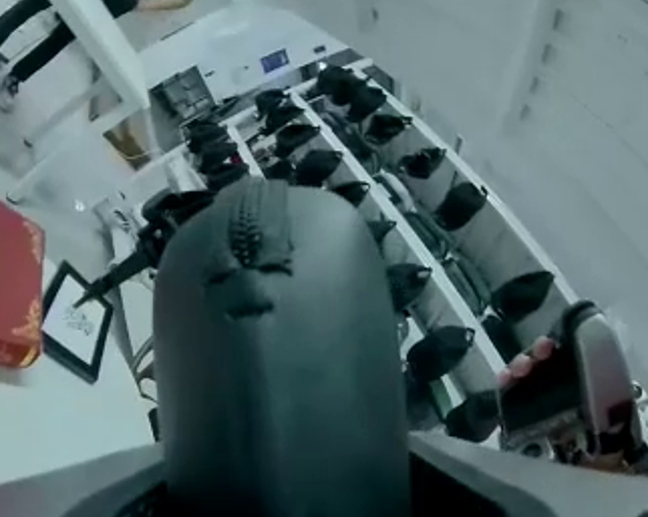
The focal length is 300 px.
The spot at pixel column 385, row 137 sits 149 cm from the camera.
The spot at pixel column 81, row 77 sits 224 cm from the camera.
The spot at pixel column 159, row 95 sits 382 cm from the camera.
